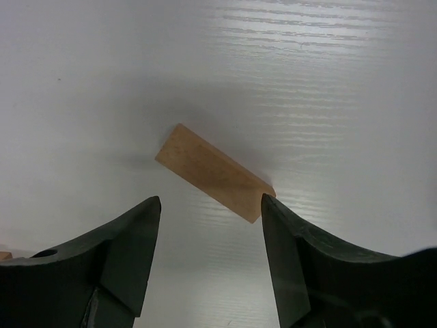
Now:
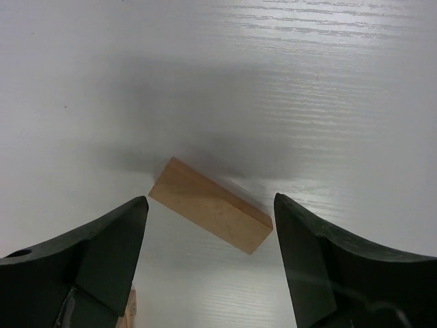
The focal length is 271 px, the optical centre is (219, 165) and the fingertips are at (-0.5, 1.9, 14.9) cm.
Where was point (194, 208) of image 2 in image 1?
[199, 172]
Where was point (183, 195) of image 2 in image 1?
[189, 159]
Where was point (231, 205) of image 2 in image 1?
[236, 172]
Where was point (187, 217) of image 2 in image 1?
[191, 184]
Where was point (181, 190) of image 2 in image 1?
[188, 155]
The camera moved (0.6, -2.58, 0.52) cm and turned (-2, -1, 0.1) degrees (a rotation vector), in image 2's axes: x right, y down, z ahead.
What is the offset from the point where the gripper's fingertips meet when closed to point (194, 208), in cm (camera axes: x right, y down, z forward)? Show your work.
In image 1: (199, 172)
Lens distortion: small
Corrected for the turn = (199, 172) rotated by (2, 1, -0.1) degrees = (204, 163)
Disparity in y = 163 − 208 = -45 px
Pixels from centre = 163 − 165 = -2 px
Depth = (focal length × move down − pixels from centre × move ahead) ÷ disparity = (271 × (-2.58) − (-2) × 0.52) ÷ (-45) = (-699.18 − (-1.04)) ÷ (-45) = -698.14 ÷ (-45) = 15.5 cm
Right of the camera = (x − centre x) × depth ÷ focal length = (194 − 219) × 15.5 ÷ 271 = -1.4 cm
Down from the camera = (y − centre y) × depth ÷ focal length = (208 − 165) × 15.5 ÷ 271 = 2.5 cm
From the fingertips = (right, down, depth) − fingertips = (-1.4, 2.5, 15.5) − (-0.5, 1.9, 14.9) = (-0.9, 0.6, 0.6) cm
Is that point where the fingertips would close? yes
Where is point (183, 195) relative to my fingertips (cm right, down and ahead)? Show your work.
In image 1: (189, 159)
Lens distortion: small
Corrected for the turn = (189, 159) rotated by (2, 1, -0.1) degrees = (194, 150)
Disparity in y = 150 − 195 = -45 px
Pixels from centre = 150 − 165 = -15 px
Depth = (focal length × move down − pixels from centre × move ahead) ÷ disparity = (271 × (-2.58) − (-15) × 0.52) ÷ (-45) = (-699.18 − (-7.8)) ÷ (-45) = -691.38 ÷ (-45) = 15.4 cm
Right of the camera = (x − centre x) × depth ÷ focal length = (183 − 219) × 15.4 ÷ 271 = -2.0 cm
Down from the camera = (y − centre y) × depth ÷ focal length = (195 − 165) × 15.4 ÷ 271 = 1.7 cm
From the fingertips = (right, down, depth) − fingertips = (-2.0, 1.7, 15.4) − (-0.5, 1.9, 14.9) = (-1.5, -0.2, 0.5) cm
Is that point where the fingertips would close? yes
